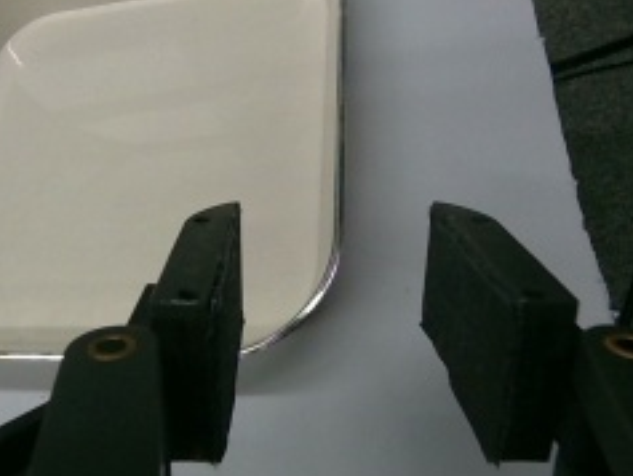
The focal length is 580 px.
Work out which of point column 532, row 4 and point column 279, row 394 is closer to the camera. point column 279, row 394
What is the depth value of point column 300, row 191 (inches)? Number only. 6.5
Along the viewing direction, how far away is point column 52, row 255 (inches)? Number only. 6.9
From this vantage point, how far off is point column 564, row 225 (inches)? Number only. 5.8
